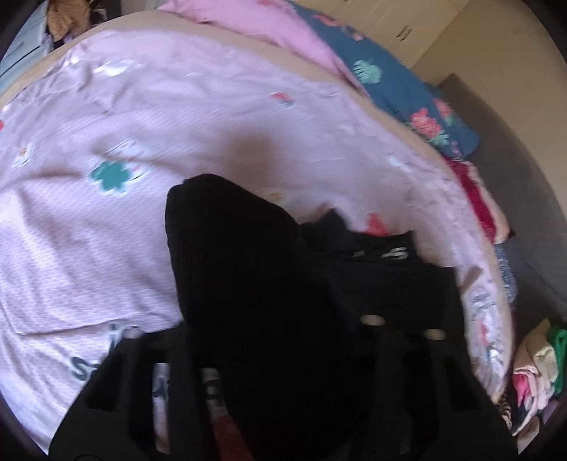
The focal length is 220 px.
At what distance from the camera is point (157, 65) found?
0.763ft

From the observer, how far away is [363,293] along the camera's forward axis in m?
0.198

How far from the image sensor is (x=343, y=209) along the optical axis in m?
0.261

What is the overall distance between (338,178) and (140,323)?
0.279 meters

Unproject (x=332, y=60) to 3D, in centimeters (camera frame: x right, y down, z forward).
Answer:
(19.4, -66.0, 67.4)

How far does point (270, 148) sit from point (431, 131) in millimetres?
974

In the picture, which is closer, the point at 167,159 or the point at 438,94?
the point at 167,159

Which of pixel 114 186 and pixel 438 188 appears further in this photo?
pixel 438 188

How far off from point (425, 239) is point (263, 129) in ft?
1.088

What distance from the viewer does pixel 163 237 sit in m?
0.148

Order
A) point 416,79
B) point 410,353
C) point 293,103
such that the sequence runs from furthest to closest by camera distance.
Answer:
point 416,79
point 293,103
point 410,353

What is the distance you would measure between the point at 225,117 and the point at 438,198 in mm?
521

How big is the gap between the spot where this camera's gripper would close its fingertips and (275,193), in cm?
11.3

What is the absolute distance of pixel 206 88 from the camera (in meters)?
0.254

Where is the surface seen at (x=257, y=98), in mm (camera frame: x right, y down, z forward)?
(-40, -194, 290)

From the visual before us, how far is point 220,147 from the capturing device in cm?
21.8

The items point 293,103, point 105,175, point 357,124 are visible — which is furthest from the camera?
point 357,124

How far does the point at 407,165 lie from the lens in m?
0.440

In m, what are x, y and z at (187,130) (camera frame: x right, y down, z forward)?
(-0.105, -0.105, 0.206)

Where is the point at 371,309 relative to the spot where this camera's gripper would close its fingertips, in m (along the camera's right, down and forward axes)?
(0.089, 0.049, 0.066)

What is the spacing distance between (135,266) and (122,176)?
0.073 metres

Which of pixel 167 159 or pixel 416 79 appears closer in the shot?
pixel 167 159

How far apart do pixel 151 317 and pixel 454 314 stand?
380mm

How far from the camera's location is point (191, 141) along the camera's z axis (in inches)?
7.94

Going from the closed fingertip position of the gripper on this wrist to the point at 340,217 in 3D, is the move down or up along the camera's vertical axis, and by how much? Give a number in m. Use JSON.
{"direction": "up", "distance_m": 0.044}

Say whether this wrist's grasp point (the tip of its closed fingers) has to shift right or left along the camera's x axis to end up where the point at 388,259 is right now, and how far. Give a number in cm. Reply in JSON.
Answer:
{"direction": "right", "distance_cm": 12.3}

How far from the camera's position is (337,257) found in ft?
0.649
